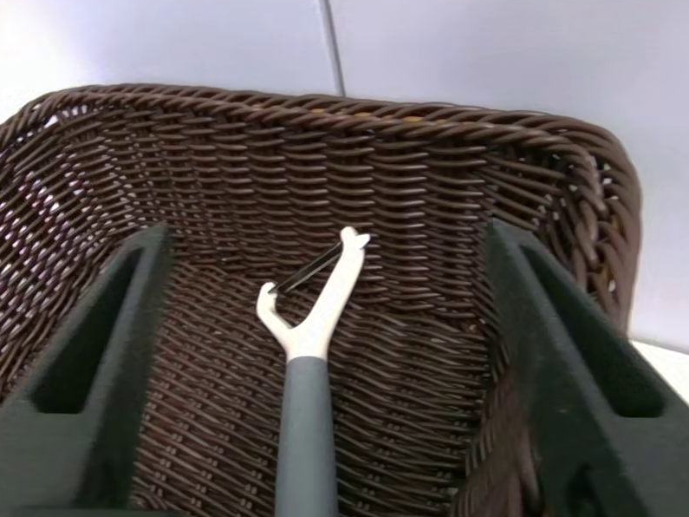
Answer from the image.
The range from the camera to pixel column 273, row 88 is 261 mm.
The estimated depth of pixel column 632, row 35 from the camera is 181 mm.
From the viewpoint, pixel column 95, row 213 is farther than pixel column 275, row 23 by approximately 88 mm.
Pixel column 393, row 370 is at a depth of 257 mm.
In the real scene, pixel column 95, row 213 and pixel column 632, row 35 are separated by 280 mm, point to point.
Of pixel column 296, row 208 and pixel column 508, row 33, the one with the larger depth is pixel column 296, row 208.
The estimated distance from pixel column 508, row 33 to pixel column 393, row 370 is 144 mm.
